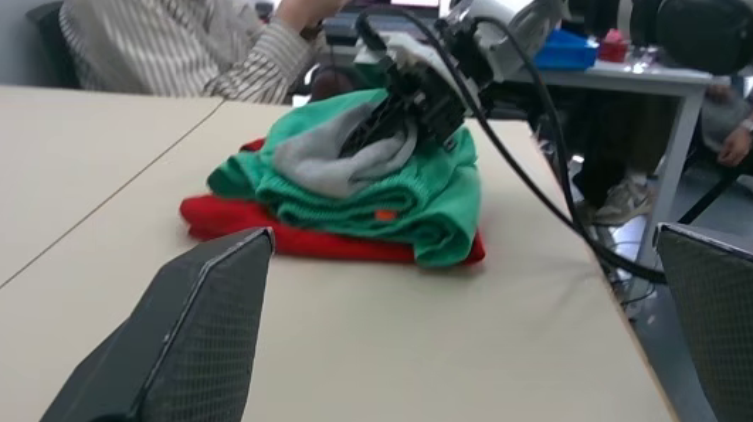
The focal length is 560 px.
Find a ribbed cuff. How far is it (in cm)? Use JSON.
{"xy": [281, 43], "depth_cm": 86.8}
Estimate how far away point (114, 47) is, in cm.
81.4
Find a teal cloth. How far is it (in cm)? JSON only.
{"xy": [433, 197], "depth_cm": 40.6}
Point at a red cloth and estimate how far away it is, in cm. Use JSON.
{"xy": [212, 215], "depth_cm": 40.8}
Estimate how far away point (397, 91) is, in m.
0.404
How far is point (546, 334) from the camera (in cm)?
32.9
